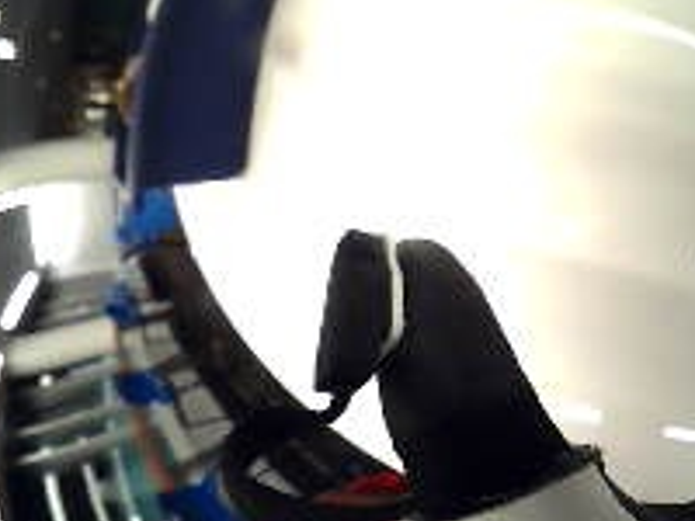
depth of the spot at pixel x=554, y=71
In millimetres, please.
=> about 84 mm
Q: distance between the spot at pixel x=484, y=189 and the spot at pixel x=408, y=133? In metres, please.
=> about 0.05 m
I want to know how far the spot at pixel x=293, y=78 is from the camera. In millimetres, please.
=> about 174 mm
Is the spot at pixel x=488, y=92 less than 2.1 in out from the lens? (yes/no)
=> no
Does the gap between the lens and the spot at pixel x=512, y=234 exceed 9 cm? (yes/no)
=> yes
